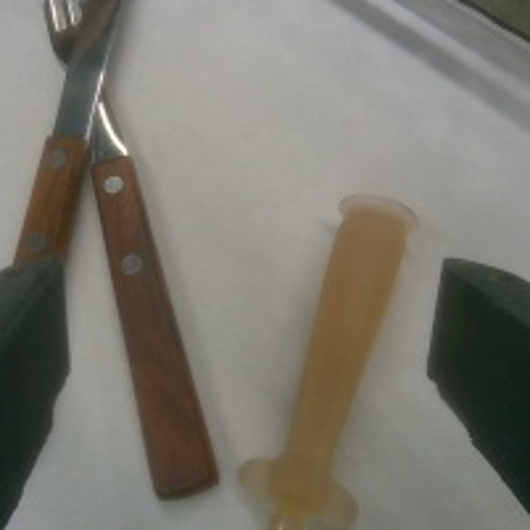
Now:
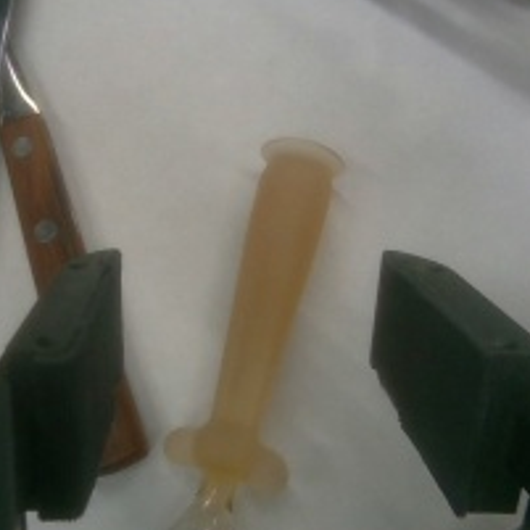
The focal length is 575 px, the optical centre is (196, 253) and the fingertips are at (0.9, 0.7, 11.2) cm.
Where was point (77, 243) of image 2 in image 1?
[160, 278]
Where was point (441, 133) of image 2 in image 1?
[507, 199]
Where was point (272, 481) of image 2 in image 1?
[343, 517]
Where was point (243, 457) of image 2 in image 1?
[315, 491]
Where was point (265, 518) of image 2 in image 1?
out of view
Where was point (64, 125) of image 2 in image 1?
[150, 168]
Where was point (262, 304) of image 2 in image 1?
[336, 348]
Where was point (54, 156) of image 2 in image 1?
[141, 196]
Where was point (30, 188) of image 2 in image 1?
[118, 223]
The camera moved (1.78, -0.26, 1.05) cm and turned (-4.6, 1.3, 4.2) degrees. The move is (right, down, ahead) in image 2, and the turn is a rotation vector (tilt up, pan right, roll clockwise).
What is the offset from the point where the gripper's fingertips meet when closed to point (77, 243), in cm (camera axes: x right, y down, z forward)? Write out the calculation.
Same point in image 1: (160, 278)
Lens distortion: small
Without the rotation = (160, 278) rotated by (4.6, -1.3, -4.2) degrees = (147, 235)
Shift in x = 147 - 77 = 70 px
Pixels from centre = 147 - 196 = -49 px
Depth = (focal length * move right - pixels from centre * move ahead) / shift = (575 * 1.78 - (-49) * 1.05) / 70 = (1023.5 - (-51.45)) / 70 = 1074.95 / 70 = 15.4 cm
Right of the camera = (x - centre x) * depth / focal length = (77 - 196) * 15.4 / 575 = -3.2 cm
Down from the camera = (y - centre y) * depth / focal length = (243 - 253) * 15.4 / 575 = -0.3 cm
From the fingertips = (right, down, depth) - fingertips = (-3.2, -0.3, 15.4) - (0.9, 0.7, 11.2) = (-4.1, -1.0, 4.2) cm
Would the fingertips close on that exact spot? no
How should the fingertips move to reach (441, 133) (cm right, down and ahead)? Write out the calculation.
Same point in image 1: (507, 199)
Lens distortion: small
Without the rotation = (507, 199) rotated by (4.6, -1.3, -4.2) degrees = (488, 131)
Shift in x = 488 - 441 = 47 px
Pixels from centre = 488 - 196 = 292 px
Depth = (focal length * move right - pixels from centre * move ahead) / shift = (575 * 1.78 - 292 * 1.05) / 47 = (1023.5 - 306.6) / 47 = 716.9 / 47 = 15.3 cm
Right of the camera = (x - centre x) * depth / focal length = (441 - 196) * 15.3 / 575 = 6.5 cm
Down from the camera = (y - centre y) * depth / focal length = (133 - 253) * 15.3 / 575 = -3.2 cm
From the fingertips = (right, down, depth) - fingertips = (6.5, -3.2, 15.3) - (0.9, 0.7, 11.2) = (5.6, -3.9, 4.1) cm
Would the fingertips close on that exact spot? no
